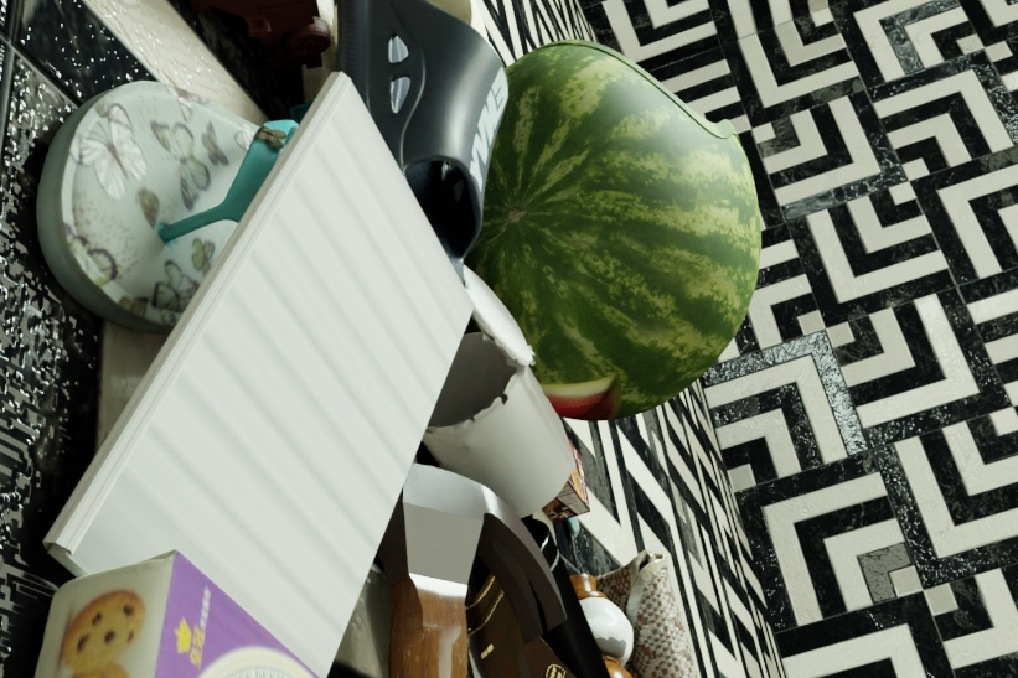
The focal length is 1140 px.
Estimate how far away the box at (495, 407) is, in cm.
65.9
